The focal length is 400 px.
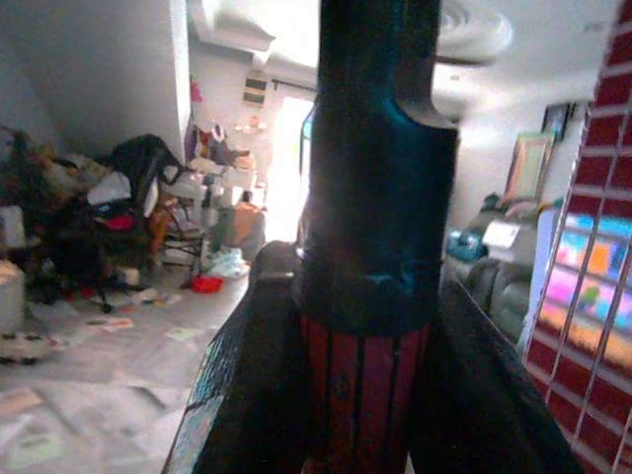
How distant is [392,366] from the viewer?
65mm

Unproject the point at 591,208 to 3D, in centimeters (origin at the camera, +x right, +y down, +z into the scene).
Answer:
(33.3, -3.2, 48.6)

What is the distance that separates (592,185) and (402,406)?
544 millimetres

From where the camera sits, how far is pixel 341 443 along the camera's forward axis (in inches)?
2.55

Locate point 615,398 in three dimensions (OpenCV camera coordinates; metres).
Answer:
(0.311, 0.170, 0.417)

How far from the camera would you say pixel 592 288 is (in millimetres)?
465

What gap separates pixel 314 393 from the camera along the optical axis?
0.062 metres

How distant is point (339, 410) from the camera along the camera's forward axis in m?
0.066

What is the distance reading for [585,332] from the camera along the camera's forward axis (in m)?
0.465

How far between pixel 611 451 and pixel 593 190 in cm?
29.0

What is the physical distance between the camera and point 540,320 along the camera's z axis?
53.9 centimetres

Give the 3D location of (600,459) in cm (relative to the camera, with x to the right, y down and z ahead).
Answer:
(30.0, 23.7, 42.4)

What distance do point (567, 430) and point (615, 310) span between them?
15.3 centimetres

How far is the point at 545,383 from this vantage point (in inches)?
20.00

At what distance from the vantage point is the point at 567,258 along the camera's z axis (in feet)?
1.674
